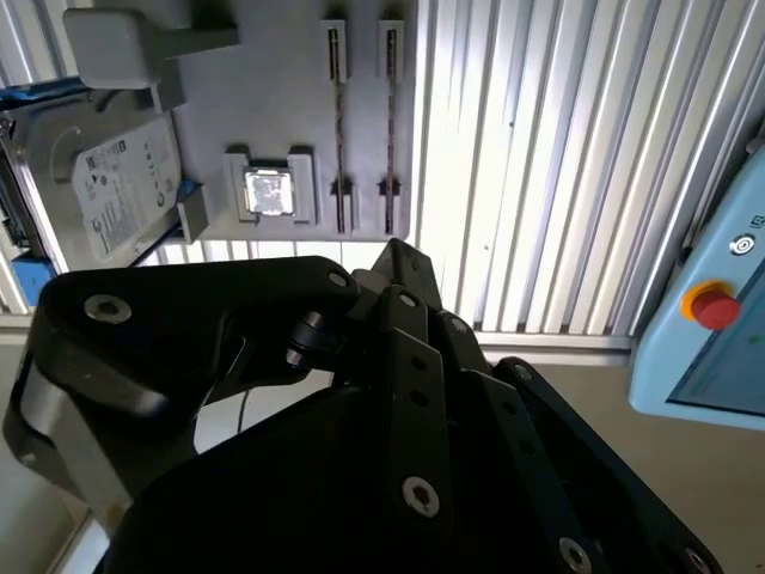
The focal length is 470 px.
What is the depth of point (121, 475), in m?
0.06
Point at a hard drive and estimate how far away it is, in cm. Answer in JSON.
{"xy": [91, 178], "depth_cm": 24.9}
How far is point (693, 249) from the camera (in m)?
0.35
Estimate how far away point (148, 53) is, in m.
0.19
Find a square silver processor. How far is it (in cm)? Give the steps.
Position in the image: (269, 194)
Opposite edges: (245, 191), (293, 191)
Size in the image = 293 - 245 = 48 px
True size ~ 3.6 cm
Depth = focal length * true size / size in the image = 470 * 3.6 / 48 = 35.2 cm
